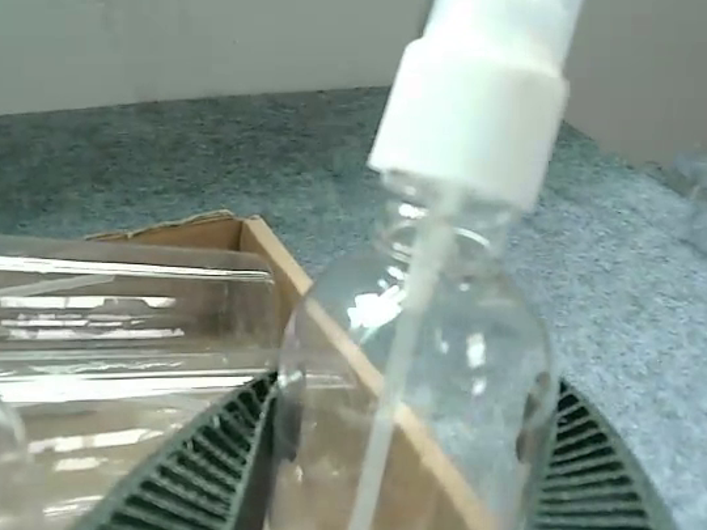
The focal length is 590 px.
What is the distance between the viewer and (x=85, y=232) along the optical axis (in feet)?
0.788

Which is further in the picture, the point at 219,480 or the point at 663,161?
the point at 663,161

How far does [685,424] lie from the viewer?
20.2 centimetres

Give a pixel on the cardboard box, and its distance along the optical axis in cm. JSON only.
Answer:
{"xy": [262, 236], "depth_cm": 18.2}

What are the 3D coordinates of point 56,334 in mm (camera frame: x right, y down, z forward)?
(-70, 16, 141)

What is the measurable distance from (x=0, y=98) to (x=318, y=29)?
0.181m

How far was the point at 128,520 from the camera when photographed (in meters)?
0.082

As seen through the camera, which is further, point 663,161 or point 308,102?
point 663,161

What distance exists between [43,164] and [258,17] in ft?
0.483

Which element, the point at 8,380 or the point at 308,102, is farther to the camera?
the point at 308,102

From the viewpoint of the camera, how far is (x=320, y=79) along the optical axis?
38.5cm

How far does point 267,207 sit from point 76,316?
136mm

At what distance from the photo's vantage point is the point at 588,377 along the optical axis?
21.3 cm

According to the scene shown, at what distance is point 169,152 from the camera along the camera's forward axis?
0.977 feet

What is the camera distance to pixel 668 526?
0.269 feet

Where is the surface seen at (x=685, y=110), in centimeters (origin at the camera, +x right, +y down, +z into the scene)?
(34.9, -16.3, 62.4)

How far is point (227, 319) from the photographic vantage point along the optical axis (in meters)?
0.168

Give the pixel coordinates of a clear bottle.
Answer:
(457, 344)

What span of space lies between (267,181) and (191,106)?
9.0cm
